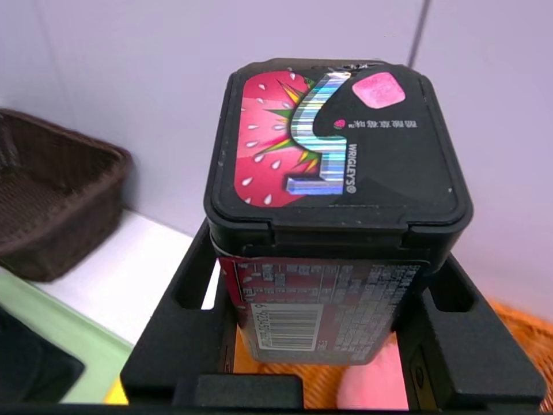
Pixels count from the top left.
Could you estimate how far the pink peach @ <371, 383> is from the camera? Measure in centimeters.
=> 26.7 cm
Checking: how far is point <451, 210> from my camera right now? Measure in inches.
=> 2.5 in
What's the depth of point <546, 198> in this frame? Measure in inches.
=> 10.7 in
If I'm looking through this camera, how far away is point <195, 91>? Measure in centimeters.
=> 37.1 cm
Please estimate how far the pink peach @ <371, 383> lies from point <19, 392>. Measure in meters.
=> 0.280 m
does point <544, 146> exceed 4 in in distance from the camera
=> yes
